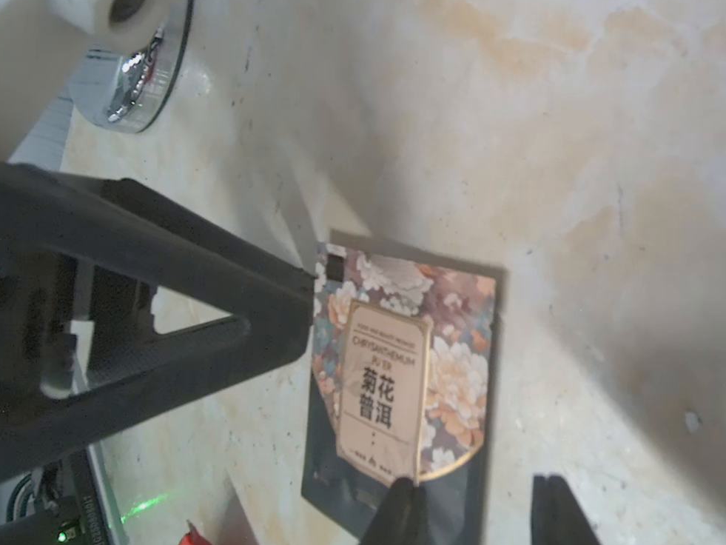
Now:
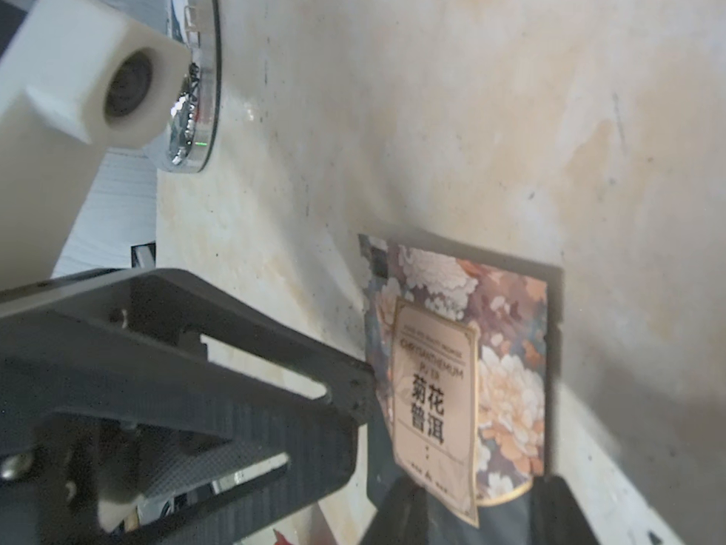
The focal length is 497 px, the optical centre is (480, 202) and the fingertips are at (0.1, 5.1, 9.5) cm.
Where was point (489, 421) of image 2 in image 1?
[436, 402]
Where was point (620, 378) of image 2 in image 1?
[589, 420]
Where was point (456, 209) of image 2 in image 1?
[451, 246]
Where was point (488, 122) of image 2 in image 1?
[497, 178]
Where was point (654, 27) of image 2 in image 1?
[662, 145]
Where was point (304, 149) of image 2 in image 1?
[284, 147]
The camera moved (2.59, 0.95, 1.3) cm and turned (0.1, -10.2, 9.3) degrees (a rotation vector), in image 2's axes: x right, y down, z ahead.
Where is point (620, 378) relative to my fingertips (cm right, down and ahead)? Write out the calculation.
Match in image 1: (589, 420)
Lens distortion: small
Corrected for the turn = (589, 420) rotated by (-0.1, 10.2, -9.3) degrees = (724, 406)
Parallax in x = 724 - 620 = 104 px
Pixels from centre = 724 - 480 = 244 px
Depth = (focal length * move right - pixels from centre * move ahead) / parallax = (497 * 2.59 - 244 * 1.3) / 104 = (1287.23 - 317.2) / 104 = 970.03 / 104 = 9.3 cm
Right of the camera ≈ 2.6 cm
Down from the camera ≈ 3.1 cm
Offset = (right, down, depth) - fingertips = (2.6, 3.1, 9.3) - (0.1, 5.1, 9.5) = (2.5, -2.0, -0.2) cm
Between the fingers? no
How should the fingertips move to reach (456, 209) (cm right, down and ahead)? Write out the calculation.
Match in image 1: (451, 246)
Lens distortion: small
Corrected for the turn = (451, 246) rotated by (-0.1, 10.2, -9.3) degrees = (547, 244)
Parallax in x = 547 - 456 = 91 px
Pixels from centre = 547 - 480 = 67 px
Depth = (focal length * move right - pixels from centre * move ahead) / parallax = (497 * 2.59 - 67 * 1.3) / 91 = (1287.23 - 87.1) / 91 = 1200.13 / 91 = 13.2 cm
Right of the camera = (x - centre x) * depth / focal length = (456 - 480) * 13.2 / 497 = -0.6 cm
Down from the camera = (y - centre y) * depth / focal length = (209 - 202) * 13.2 / 497 = 0.2 cm
Offset = (right, down, depth) - fingertips = (-0.6, 0.2, 13.2) - (0.1, 5.1, 9.5) = (-0.7, -4.9, 3.7) cm
Between the fingers? no
